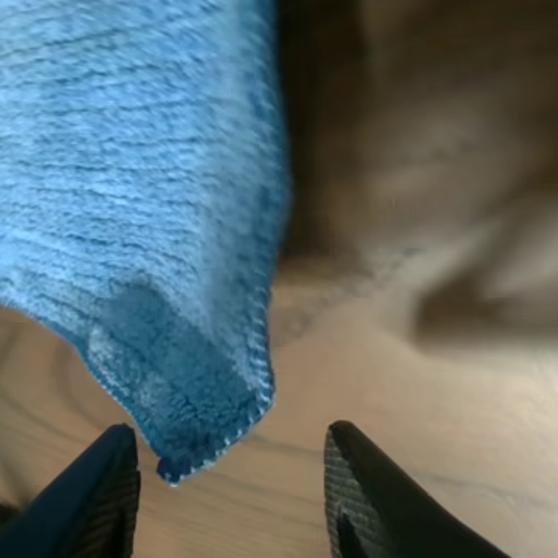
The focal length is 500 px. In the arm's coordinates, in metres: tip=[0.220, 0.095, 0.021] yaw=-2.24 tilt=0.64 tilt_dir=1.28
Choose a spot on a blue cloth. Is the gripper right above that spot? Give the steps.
Blue cloth: at (48, 134)
Where the gripper would land: (316, 344)
Gap right in the image ≈ -0.082 m
Gap up in the image ≈ 0.035 m
Image right, in the arm's axes = (cos(yaw), sin(yaw)) = (cos(-2.24), sin(-2.24)) = (-0.620, -0.784)
Image up, in the arm's axes = (-sin(yaw), cos(yaw)) = (0.784, -0.620)
Move = gap right · image right + gap up · image up = -0.082 · (-0.620, -0.784) + 0.035 · (0.784, -0.620) = (0.078, 0.043) m
Goal = tip + move = (0.220, 0.095) + (0.078, 0.043) = (0.298, 0.138) m
Distance to move = √(0.078² + 0.043²) = 0.089 m
Lined up (within 0.02 m)? 0.089 ≥ 0.02, so no
